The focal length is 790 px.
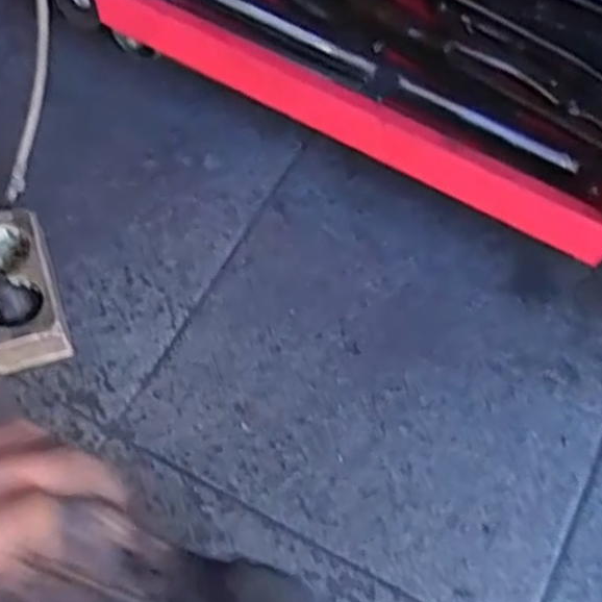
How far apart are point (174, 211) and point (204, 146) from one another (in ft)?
0.218

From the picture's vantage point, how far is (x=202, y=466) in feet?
1.703

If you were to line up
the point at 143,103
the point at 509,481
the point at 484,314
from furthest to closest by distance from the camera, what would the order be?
1. the point at 143,103
2. the point at 484,314
3. the point at 509,481

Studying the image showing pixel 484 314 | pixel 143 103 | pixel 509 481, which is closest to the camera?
pixel 509 481

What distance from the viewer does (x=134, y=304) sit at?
0.566 metres

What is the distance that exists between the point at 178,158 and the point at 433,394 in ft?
0.905

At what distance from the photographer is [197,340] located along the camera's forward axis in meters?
0.561

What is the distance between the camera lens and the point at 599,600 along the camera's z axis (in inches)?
19.39

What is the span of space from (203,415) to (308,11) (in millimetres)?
310

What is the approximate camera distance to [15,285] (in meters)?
0.523

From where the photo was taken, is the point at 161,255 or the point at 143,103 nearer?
the point at 161,255

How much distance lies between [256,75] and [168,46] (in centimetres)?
6.8

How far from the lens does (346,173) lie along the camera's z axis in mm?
631

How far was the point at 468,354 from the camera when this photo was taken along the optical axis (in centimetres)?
56.8

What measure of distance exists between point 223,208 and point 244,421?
173 mm

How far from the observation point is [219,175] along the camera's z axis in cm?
62.7

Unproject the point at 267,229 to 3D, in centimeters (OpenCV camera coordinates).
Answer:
(-2.6, -5.5, 60.8)

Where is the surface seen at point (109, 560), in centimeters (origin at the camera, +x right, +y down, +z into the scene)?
(-9.3, 12.6, 37.3)

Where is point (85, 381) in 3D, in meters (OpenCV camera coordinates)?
(-0.149, 0.056, 0.540)

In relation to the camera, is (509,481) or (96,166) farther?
(96,166)

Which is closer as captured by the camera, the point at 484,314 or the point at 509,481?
the point at 509,481

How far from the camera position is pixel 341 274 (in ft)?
1.951

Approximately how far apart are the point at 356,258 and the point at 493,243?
0.107 m
